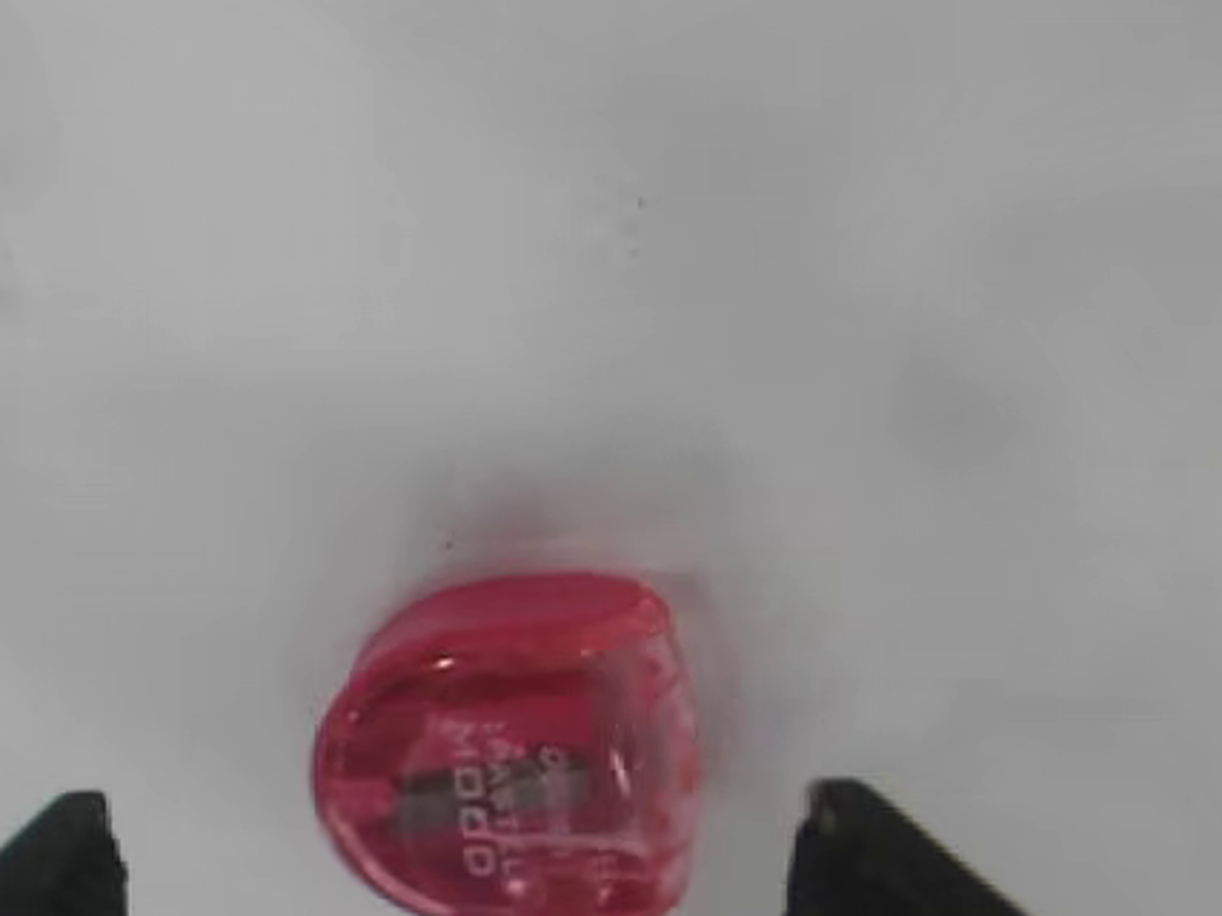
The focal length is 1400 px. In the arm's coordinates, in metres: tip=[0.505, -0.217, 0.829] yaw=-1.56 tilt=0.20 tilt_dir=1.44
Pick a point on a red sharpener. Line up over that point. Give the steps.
Red sharpener: pixel (513, 748)
Going straight down, the gripper lands at: (490, 688)
Offset right in the image ≈ 0.002 m
Offset up in the image ≈ -0.007 m
Image right, in the arm's axes = (cos(yaw), sin(yaw)) = (cos(-1.56), sin(-1.56)) = (0.011, -1.000)
Image up, in the arm's axes = (-sin(yaw), cos(yaw)) = (1.000, 0.011)
Move = offset right × image right + offset up × image up = 0.002 × (0.011, -1.000) + (-0.007) × (1.000, 0.011) = (-0.007, -0.002) m
Goal = tip + move = (0.505, -0.217) + (-0.007, -0.002) = (0.498, -0.219) m
Length of the move = √((-0.007)² + (-0.002)²) = 0.007 m
Lined up before moving (within 0.02 m)? 0.007 < 0.02, so yes
